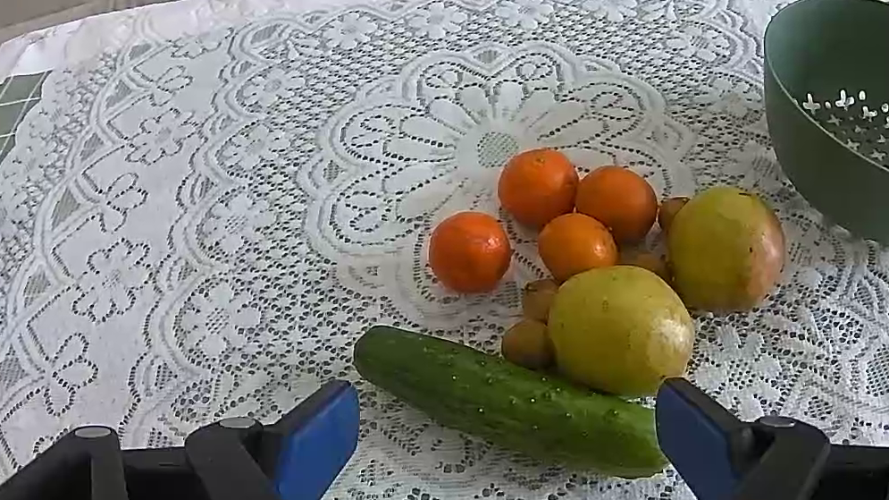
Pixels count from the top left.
Suppose two copies of the yellow-green pear slid sideways at the same speed in opposite directions. Which way, right or left, is the one that exits the photo first going?
Options: left | right
right
Which side of the photo is the yellow-green pear not on, left or right?
Options: left | right
left
